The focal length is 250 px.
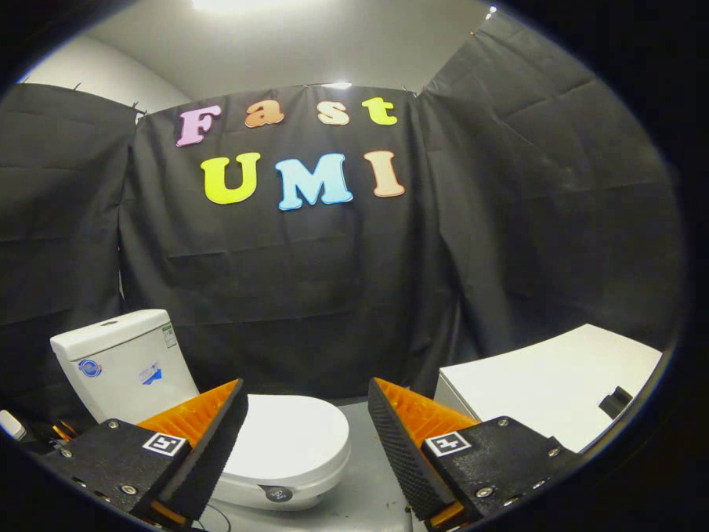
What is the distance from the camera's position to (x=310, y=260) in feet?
3.94

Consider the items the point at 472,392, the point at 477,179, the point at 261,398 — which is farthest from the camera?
the point at 477,179

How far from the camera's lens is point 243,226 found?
1.16 m

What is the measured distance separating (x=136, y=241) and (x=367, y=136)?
146.0cm

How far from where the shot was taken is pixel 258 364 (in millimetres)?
1156

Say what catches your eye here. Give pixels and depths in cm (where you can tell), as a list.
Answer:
- white ceramic cistern [124,363]: 33.9 cm
- closed white plastic toilet lid [288,438]

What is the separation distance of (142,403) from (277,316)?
33.39 inches

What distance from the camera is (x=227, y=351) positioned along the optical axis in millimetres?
1133

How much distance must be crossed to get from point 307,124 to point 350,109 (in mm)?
312

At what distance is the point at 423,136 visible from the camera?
4.030 feet

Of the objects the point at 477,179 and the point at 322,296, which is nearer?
the point at 477,179

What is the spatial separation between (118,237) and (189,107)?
3.659 ft

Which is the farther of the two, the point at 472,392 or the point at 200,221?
the point at 200,221

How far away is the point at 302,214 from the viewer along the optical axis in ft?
3.95

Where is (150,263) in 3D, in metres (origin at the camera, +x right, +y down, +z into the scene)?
(-1.065, -0.019, 1.015)

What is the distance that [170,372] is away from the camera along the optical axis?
0.49 meters

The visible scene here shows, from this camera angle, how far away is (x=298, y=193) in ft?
3.96

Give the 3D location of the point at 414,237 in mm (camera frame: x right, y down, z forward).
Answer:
(305, -162, 1253)
